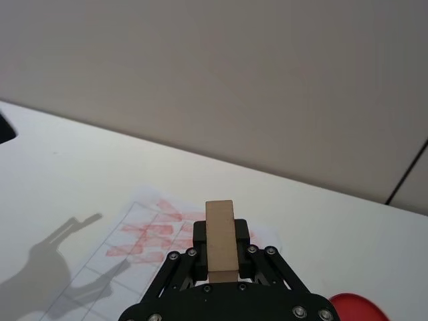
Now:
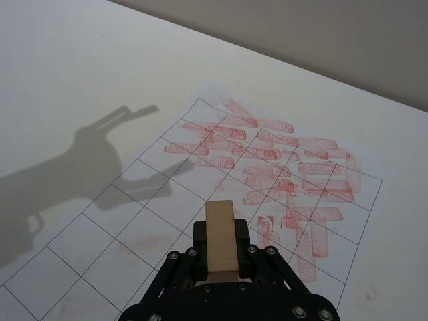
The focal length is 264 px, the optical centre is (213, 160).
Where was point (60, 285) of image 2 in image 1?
out of view
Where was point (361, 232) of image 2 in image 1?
hidden
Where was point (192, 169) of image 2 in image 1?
[130, 267]
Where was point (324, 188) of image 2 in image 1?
hidden
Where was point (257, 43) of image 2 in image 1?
[181, 144]
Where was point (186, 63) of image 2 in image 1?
[124, 169]
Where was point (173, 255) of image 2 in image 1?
on the gripper
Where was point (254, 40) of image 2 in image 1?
[179, 142]
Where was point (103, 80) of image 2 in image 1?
[54, 195]
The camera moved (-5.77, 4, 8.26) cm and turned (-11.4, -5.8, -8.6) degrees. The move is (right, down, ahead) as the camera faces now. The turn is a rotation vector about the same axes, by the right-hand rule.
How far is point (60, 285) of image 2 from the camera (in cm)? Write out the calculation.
In image 1: out of view, so can't triangulate
Estimated depth: about 18.5 cm
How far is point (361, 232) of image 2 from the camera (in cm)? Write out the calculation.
In image 1: hidden, so can't triangulate
Estimated depth: about 20.9 cm
